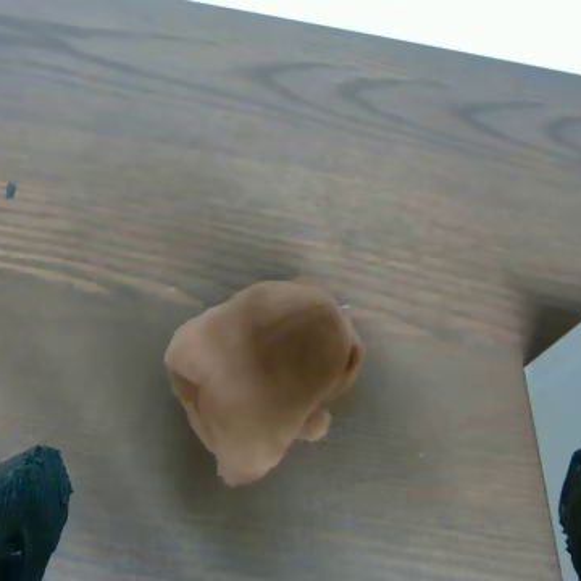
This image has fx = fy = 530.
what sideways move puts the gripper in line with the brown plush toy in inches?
Just about 0.8in left.
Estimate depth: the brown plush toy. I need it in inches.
I'd say 10.0in.
